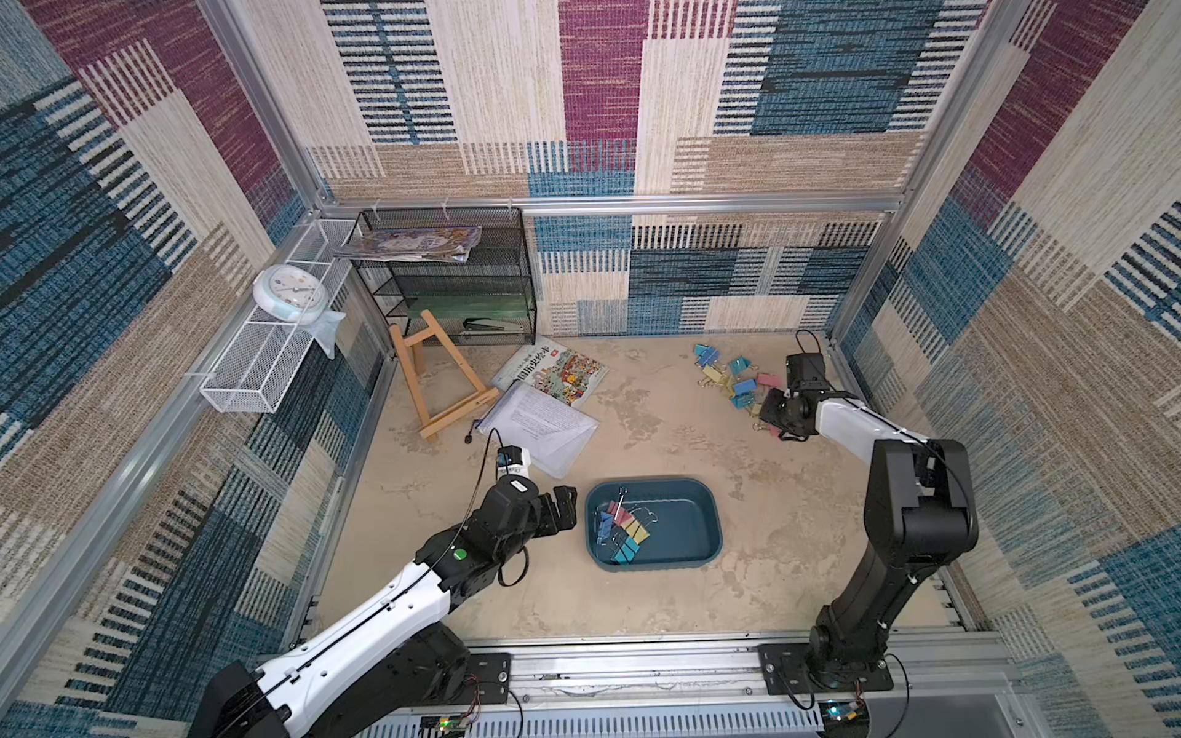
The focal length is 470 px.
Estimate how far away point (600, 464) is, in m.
0.999
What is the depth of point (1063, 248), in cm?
65.2
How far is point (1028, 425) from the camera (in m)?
0.715
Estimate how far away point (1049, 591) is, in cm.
69.4
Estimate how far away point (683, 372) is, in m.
1.153
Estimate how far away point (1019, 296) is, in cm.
72.3
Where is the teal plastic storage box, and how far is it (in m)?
(691, 539), 0.893 m
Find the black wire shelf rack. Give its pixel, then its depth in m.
(491, 290), 1.139 m
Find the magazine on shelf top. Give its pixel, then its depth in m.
(443, 244), 0.887 m
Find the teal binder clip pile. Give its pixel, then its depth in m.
(740, 363), 1.112 m
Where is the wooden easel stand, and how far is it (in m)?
(485, 396), 1.050 m
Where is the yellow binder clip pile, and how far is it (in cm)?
(713, 374), 114.0 cm
